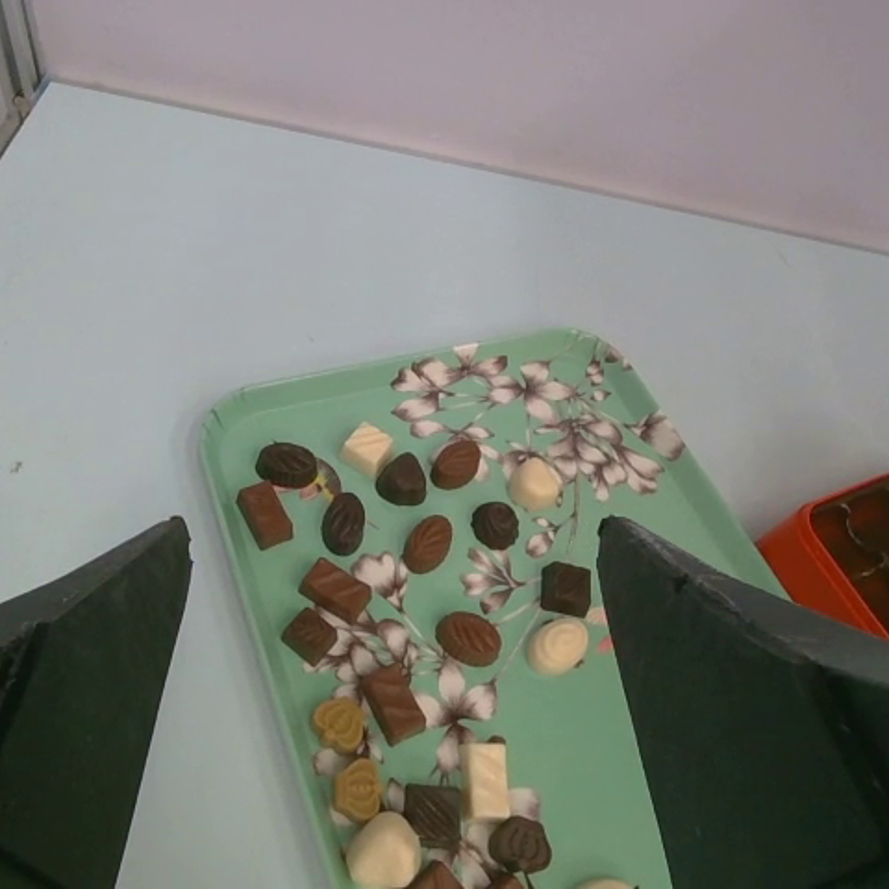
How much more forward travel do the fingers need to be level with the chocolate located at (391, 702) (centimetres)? 4.8
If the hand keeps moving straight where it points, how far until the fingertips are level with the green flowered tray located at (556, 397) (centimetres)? 27.0
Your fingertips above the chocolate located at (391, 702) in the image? yes
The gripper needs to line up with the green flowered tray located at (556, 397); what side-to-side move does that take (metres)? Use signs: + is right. 0.112
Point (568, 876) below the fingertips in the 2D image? yes
